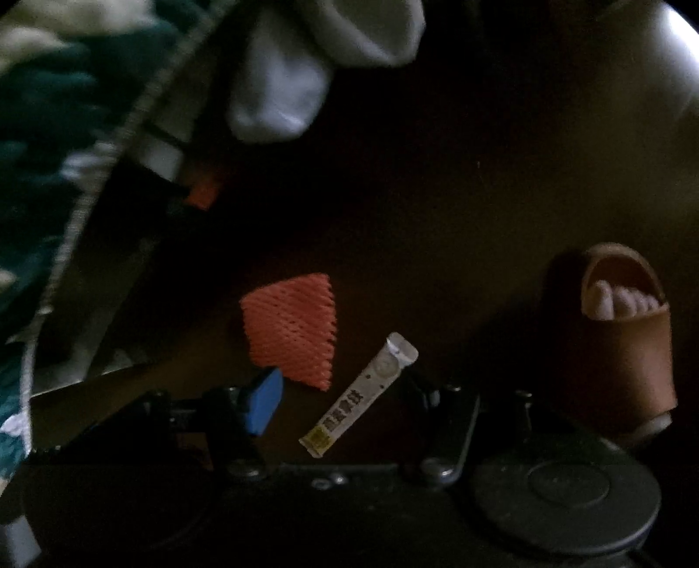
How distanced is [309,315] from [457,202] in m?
0.149

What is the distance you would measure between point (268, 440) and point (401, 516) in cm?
29.5

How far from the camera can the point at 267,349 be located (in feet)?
0.907

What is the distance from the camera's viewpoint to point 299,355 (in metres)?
0.271

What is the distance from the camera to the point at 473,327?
0.777 feet

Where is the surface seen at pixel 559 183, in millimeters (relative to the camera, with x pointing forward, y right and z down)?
(203, 179, -93)

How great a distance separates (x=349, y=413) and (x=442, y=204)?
7.44 inches

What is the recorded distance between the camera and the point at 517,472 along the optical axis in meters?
0.050

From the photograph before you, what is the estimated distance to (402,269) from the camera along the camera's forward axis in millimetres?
252

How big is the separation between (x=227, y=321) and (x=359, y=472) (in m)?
0.282

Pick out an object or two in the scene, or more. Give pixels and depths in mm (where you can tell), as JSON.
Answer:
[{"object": "brown slipper", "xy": [624, 341]}, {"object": "net", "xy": [290, 331]}, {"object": "sachet", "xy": [358, 395], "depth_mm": 266}]

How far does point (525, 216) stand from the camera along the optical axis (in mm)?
217

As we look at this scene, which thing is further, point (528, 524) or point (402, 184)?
point (402, 184)

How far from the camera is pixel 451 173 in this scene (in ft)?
0.764

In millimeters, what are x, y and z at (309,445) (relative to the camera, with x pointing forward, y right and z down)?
(287, -25, 137)

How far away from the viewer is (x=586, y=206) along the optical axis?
0.197 meters

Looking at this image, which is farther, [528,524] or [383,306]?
[383,306]
